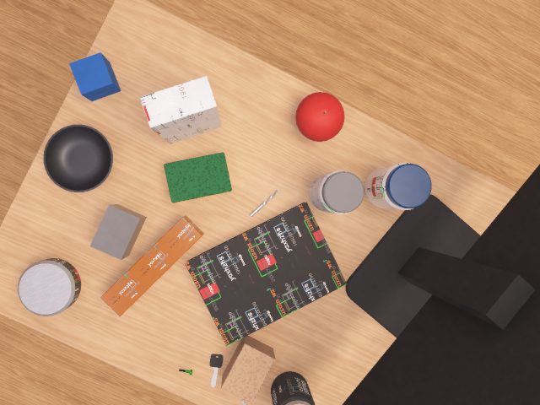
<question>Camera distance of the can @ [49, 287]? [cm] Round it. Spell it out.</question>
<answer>sixty-nine centimetres</answer>
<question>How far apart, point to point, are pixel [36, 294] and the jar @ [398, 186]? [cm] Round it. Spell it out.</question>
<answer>fifty-six centimetres</answer>
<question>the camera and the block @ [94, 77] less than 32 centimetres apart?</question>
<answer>no</answer>
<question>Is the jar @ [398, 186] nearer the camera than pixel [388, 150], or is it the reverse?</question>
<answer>the jar @ [398, 186]</answer>
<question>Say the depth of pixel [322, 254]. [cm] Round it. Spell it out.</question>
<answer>seventy-two centimetres</answer>
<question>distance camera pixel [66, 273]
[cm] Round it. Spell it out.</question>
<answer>sixty-nine centimetres</answer>
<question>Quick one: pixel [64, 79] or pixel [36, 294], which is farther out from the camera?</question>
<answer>pixel [64, 79]</answer>
